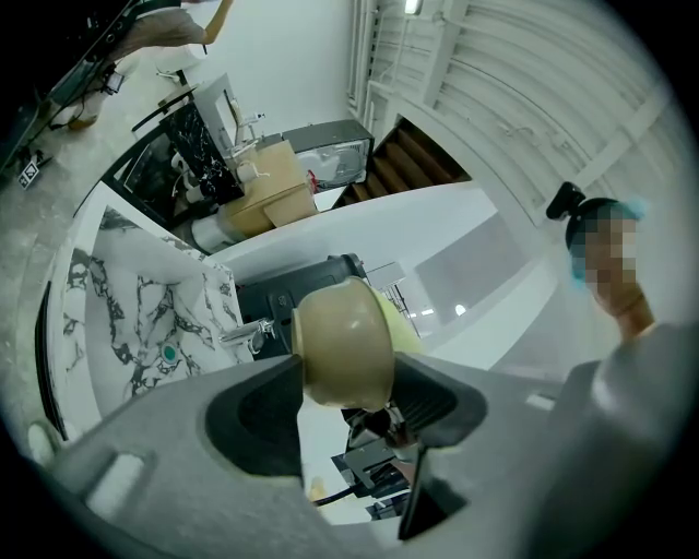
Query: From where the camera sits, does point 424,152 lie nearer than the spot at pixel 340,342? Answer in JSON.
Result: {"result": false}
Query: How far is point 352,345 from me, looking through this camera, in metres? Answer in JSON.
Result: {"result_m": 0.10}
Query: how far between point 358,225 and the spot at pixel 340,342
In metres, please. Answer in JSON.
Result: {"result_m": 1.02}
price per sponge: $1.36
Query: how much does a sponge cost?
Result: a sponge costs $1.36.
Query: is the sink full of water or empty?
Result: it looks empty
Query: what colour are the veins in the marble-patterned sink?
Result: black and grey
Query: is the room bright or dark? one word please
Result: bright
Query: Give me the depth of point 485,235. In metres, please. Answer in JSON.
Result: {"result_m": 2.48}
